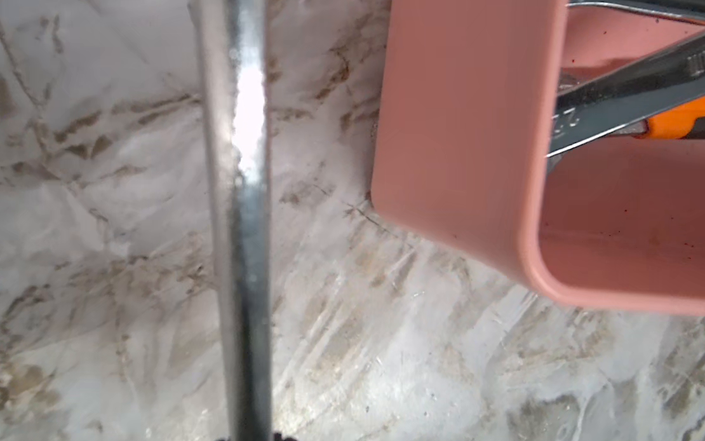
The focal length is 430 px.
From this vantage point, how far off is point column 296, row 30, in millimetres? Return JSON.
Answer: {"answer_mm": 147}
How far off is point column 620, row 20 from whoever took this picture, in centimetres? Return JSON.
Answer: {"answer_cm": 19.4}
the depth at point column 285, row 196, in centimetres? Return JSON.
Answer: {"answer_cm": 15.0}
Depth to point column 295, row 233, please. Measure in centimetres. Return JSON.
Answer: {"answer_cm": 15.3}
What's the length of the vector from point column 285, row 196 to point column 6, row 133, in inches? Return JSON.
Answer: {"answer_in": 3.6}
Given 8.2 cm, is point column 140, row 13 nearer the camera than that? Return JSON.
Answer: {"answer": false}
